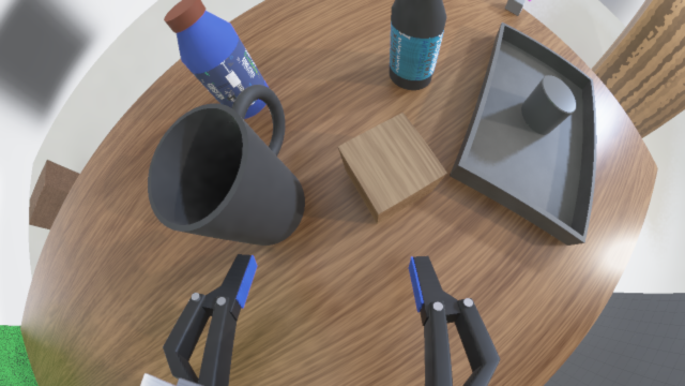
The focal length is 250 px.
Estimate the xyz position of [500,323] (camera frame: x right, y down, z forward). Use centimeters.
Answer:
(12.9, 10.6, 15.5)

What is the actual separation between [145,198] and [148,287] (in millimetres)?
102

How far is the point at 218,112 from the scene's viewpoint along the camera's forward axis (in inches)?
4.73

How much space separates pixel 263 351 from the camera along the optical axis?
17.3 centimetres

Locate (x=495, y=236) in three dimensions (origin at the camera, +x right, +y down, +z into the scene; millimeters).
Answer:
(124, 35, 175)

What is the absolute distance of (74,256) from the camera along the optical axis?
0.747 feet

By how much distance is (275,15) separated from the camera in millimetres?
276

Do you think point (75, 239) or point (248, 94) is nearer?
point (248, 94)

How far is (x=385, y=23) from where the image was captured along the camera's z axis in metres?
0.246

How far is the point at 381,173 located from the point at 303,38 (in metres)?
0.211

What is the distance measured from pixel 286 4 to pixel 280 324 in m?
0.391

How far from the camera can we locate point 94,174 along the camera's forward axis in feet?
0.846

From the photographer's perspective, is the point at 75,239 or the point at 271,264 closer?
the point at 271,264

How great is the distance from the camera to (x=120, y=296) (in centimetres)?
20.1

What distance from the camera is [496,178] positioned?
0.601 feet

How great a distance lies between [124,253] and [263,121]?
0.235m

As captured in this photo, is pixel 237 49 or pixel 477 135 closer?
pixel 237 49

